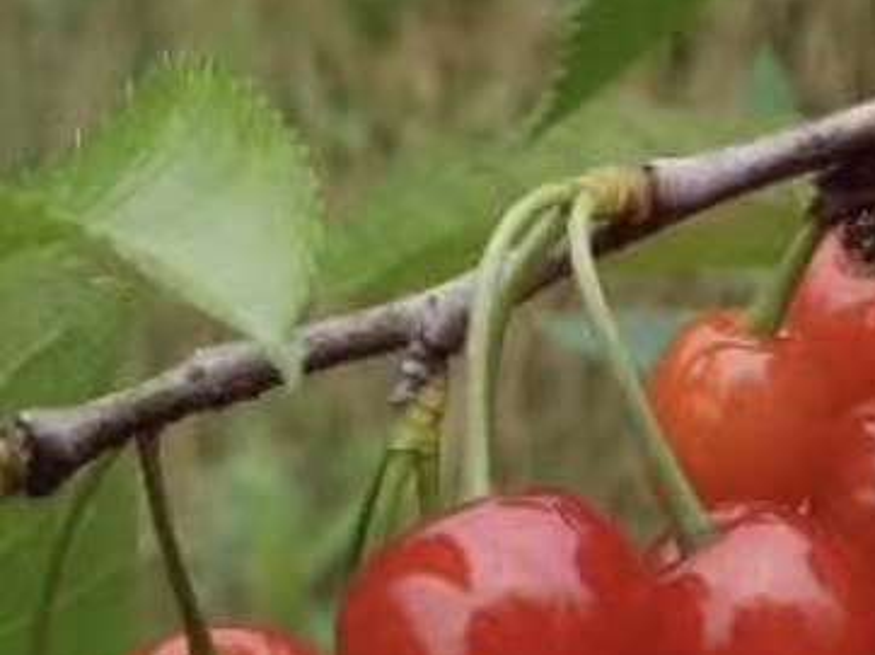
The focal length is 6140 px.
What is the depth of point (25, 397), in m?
0.383
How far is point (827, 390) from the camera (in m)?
0.404
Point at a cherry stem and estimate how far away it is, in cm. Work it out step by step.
Location: (634, 385)
Opposite edges: (571, 201), (694, 549)
Size in the image = sqrt((694 - 571)^2 + (549 - 201)^2) = 369 px
Physical size ≈ 2.2 cm
Depth = focal length * physical size / size in the image = 6140 * 2.2 / 369 = 36.6 cm
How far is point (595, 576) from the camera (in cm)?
35.9
